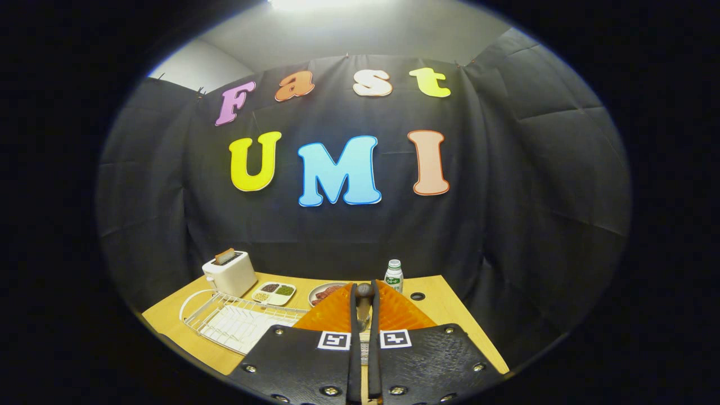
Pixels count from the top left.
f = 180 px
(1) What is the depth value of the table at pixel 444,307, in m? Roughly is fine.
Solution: About 0.49 m
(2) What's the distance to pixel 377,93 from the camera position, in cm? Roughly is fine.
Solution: About 66 cm
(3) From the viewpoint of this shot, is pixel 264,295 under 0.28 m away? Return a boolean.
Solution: False
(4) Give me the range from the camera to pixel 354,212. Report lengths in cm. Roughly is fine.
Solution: About 71 cm
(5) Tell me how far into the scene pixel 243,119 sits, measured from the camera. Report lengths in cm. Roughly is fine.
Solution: About 68 cm
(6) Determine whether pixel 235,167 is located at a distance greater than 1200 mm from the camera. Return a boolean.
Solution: False
